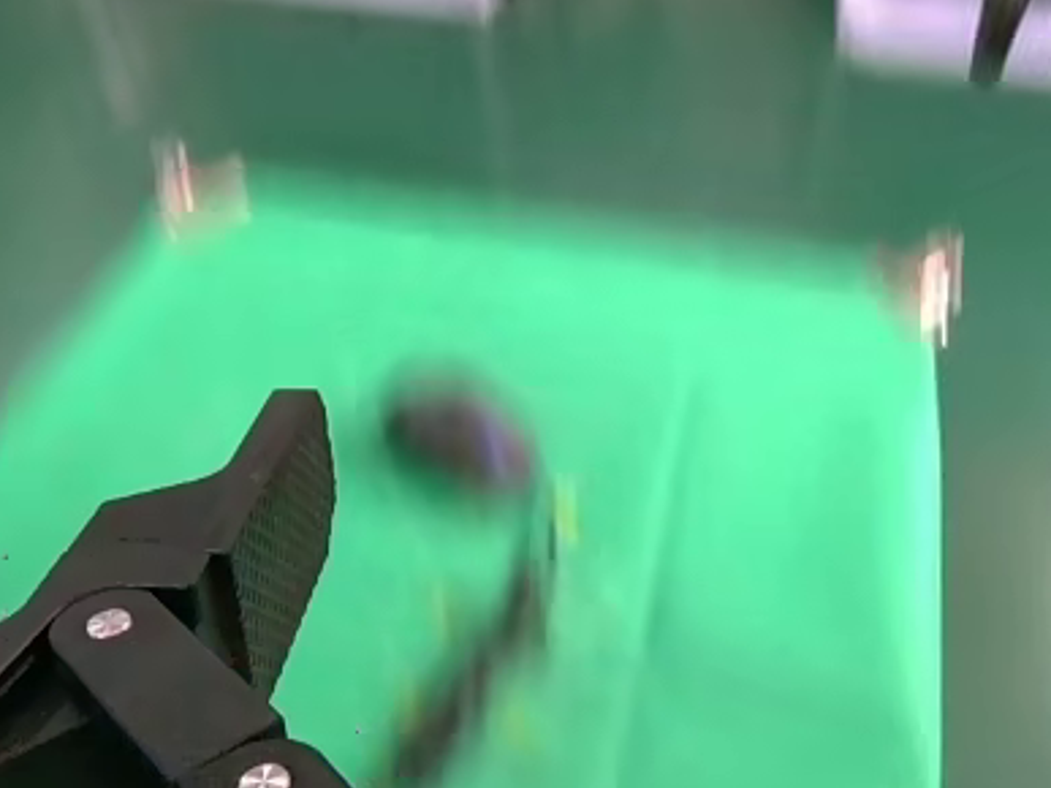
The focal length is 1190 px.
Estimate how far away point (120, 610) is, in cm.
10.6
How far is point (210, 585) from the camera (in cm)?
11.9
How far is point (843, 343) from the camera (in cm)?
70.5
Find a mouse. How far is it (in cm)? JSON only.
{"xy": [449, 430], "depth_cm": 64.5}
